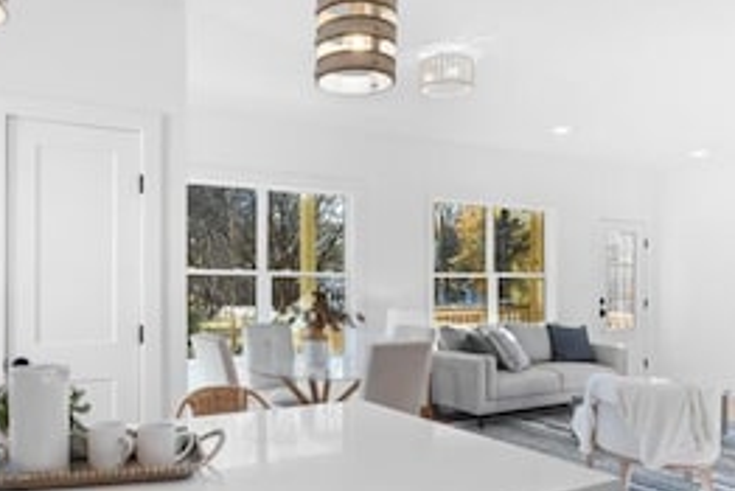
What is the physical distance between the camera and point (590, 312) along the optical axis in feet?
28.3

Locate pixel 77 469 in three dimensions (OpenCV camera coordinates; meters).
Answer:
(-0.58, 0.45, 1.35)

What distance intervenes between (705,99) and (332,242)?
10.7 feet

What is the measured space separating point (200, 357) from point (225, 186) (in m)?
1.62

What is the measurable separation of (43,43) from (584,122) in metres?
4.99

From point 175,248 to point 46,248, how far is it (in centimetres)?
63

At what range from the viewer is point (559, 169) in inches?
329

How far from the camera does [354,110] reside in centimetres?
612

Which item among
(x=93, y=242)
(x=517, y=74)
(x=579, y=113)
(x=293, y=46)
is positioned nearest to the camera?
(x=93, y=242)

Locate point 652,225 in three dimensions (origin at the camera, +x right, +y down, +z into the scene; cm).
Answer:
(334, -23, 924)

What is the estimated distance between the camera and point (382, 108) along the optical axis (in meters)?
6.09

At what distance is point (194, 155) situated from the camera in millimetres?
5920

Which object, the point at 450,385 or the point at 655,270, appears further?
the point at 655,270

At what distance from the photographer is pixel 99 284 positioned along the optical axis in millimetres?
3399

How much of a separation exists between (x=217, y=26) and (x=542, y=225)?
521 cm

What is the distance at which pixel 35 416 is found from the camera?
133 centimetres

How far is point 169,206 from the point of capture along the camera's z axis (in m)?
3.60

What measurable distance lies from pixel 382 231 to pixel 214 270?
1727 millimetres

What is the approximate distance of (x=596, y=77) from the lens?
17.6 ft

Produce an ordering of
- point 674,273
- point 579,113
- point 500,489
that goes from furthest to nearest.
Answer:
point 674,273, point 579,113, point 500,489

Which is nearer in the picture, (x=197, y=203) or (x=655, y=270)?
(x=197, y=203)

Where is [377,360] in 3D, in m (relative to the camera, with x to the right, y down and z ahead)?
(0.02, 0.74, 4.62)

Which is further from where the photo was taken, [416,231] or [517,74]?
[416,231]
